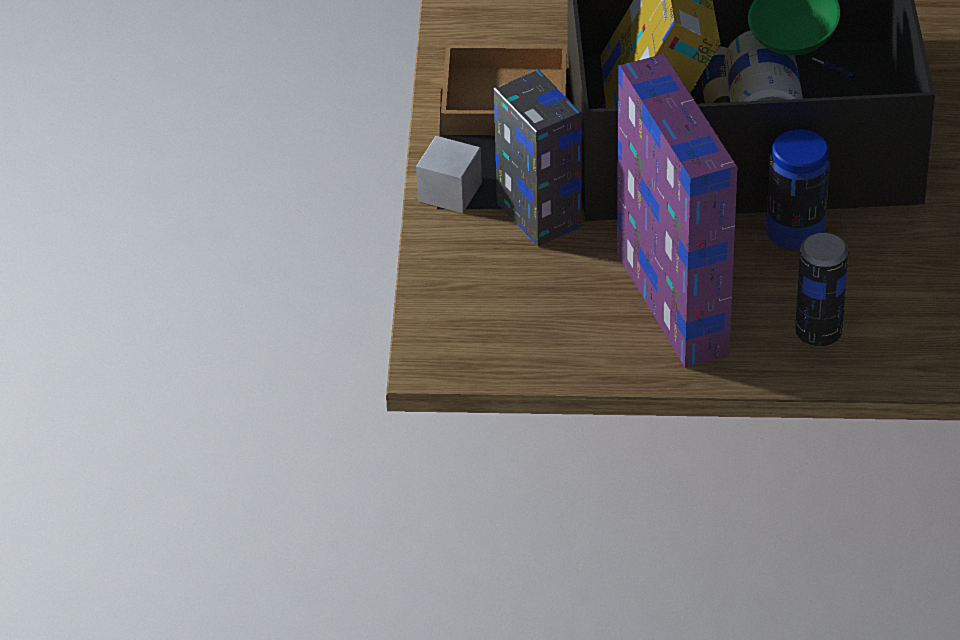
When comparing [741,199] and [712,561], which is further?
[712,561]

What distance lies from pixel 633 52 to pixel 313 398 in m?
0.989

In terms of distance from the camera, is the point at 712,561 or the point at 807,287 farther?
the point at 712,561

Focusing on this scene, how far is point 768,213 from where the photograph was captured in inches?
152.24

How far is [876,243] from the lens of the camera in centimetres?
388.6

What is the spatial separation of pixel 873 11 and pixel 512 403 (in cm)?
74.8

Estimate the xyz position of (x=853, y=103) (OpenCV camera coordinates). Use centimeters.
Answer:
(42.6, -24.7, 381.4)

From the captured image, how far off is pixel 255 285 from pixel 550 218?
3.567ft

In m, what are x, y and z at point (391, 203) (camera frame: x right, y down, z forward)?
(-0.132, -0.174, 4.997)

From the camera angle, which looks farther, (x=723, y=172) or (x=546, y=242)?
(x=546, y=242)

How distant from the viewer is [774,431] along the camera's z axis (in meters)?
4.649

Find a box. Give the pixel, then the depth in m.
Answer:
[538,157], 3.796 m

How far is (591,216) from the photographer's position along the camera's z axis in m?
3.919

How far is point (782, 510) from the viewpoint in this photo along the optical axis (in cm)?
454.5

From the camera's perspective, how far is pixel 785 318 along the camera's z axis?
12.472ft

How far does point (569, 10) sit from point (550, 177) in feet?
0.970

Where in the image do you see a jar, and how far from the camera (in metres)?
[797, 188], 3.804 metres

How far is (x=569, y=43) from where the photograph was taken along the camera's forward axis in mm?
4076

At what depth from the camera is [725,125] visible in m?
3.828
